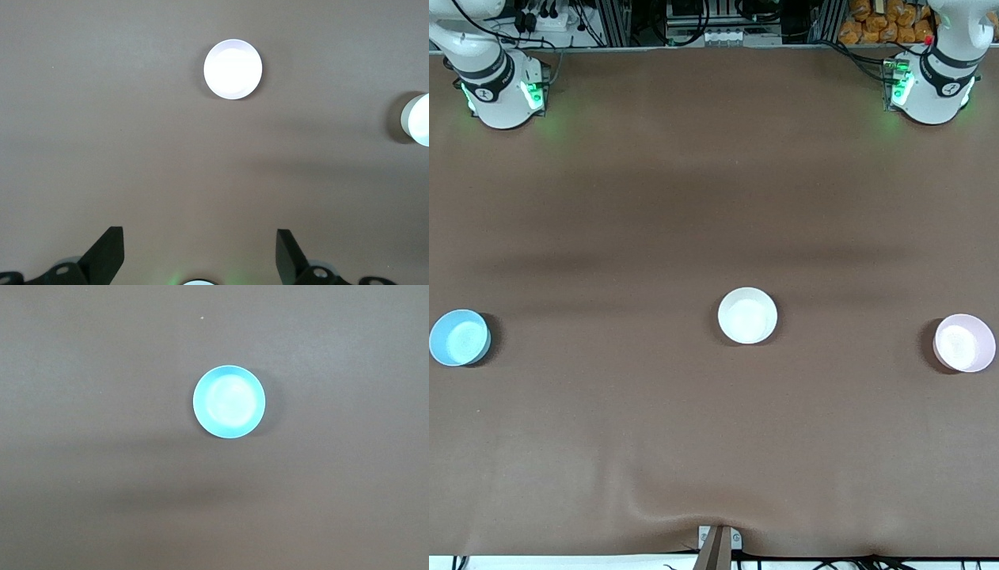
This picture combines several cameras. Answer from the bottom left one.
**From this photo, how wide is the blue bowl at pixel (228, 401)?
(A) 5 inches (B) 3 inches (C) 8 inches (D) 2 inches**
(A)

